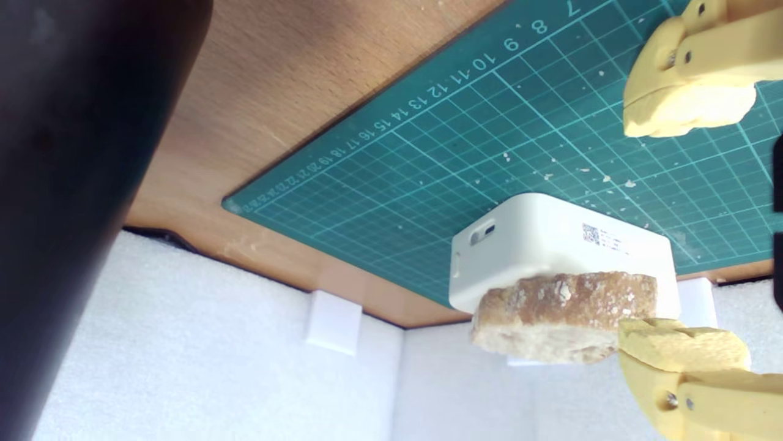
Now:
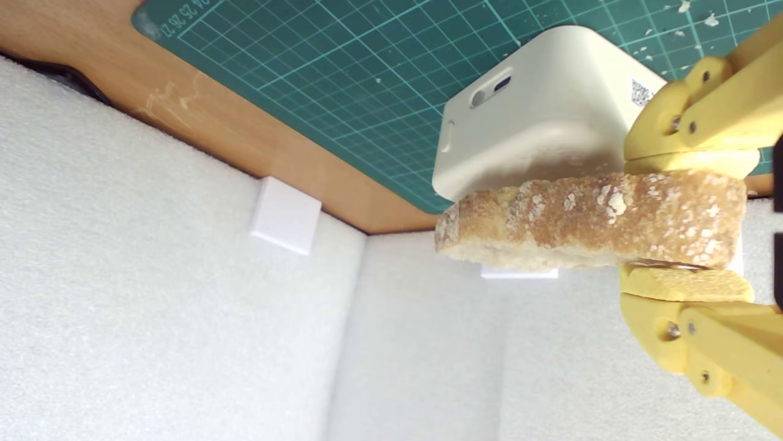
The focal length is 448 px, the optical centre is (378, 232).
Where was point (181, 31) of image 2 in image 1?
[257, 208]
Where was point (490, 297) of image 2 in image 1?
[518, 383]
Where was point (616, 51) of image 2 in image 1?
[568, 204]
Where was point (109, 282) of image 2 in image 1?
[198, 396]
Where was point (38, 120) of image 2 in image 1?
[145, 273]
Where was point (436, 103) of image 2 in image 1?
[445, 237]
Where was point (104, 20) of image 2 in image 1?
[200, 204]
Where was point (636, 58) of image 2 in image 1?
[584, 206]
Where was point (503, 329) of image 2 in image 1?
[532, 412]
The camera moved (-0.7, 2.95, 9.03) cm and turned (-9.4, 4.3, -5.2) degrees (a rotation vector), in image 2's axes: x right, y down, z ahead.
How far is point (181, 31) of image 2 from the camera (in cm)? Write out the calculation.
Match in image 1: (257, 208)
Lens distortion: small
Without the rotation = (257, 208) rotated by (9.4, -4.3, 5.2) degrees = (223, 118)
Shift in y = 118 - 31 = 87 px
Pixels from centre = 118 - 232 = -114 px
Depth = (focal length × move down - pixels from centre × move ahead) / shift = (448 × 2.95 - (-114) × 9.03) / 87 = (1321.6 - (-1029.42)) / 87 = 2351.02 / 87 = 27.0 cm
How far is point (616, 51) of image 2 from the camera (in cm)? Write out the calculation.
Match in image 1: (568, 204)
Lens distortion: small
Without the rotation = (568, 204) rotated by (9.4, -4.3, 5.2) degrees = (538, 147)
Shift in y = 147 - 51 = 96 px
Pixels from centre = 147 - 232 = -85 px
Depth = (focal length × move down - pixels from centre × move ahead) / shift = (448 × 2.95 - (-85) × 9.03) / 96 = (1321.6 - (-767.55)) / 96 = 2089.15 / 96 = 21.8 cm
